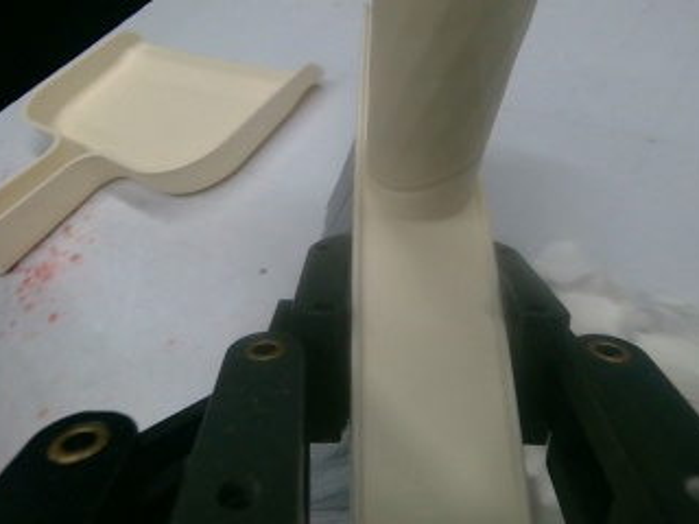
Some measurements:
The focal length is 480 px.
The spot at pixel (413, 230) is at a depth of 9 centimetres.
In this photo, of the spot at pixel (204, 49) and the spot at pixel (313, 328), the more distant one is the spot at pixel (204, 49).
The picture puts the spot at pixel (132, 313) at a depth of 20 centimetres.
